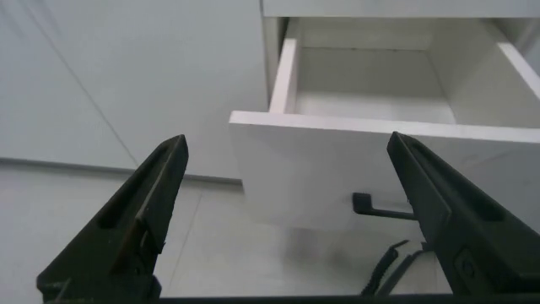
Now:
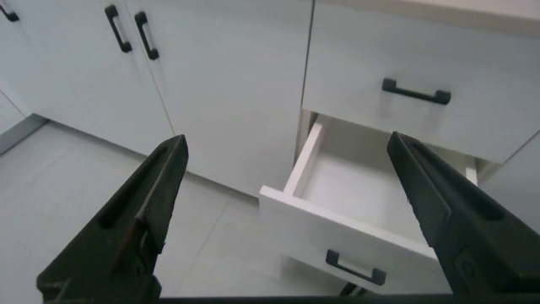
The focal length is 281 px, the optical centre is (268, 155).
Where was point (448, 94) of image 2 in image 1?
out of view
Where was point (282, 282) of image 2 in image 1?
[288, 273]
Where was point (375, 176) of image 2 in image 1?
[376, 102]
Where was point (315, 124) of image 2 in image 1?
[287, 41]
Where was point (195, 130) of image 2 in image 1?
[129, 102]
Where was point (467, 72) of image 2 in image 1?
out of view
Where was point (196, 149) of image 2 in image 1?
[139, 131]
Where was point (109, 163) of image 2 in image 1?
[38, 186]
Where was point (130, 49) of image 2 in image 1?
out of view
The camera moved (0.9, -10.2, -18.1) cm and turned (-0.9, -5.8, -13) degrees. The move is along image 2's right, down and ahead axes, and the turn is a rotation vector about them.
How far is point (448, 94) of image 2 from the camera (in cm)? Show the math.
Match in image 1: out of view, so can't triangulate
Depth ≈ 42.7 cm
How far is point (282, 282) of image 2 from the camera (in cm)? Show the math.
Match in image 1: (288, 273)
Lens distortion: small
Corrected for the turn = (288, 273) rotated by (0.9, 5.8, 13) degrees = (290, 273)
Parallax in y = 273 - 282 = -9 px, too small to triangulate
Depth ≈ 85.7 cm
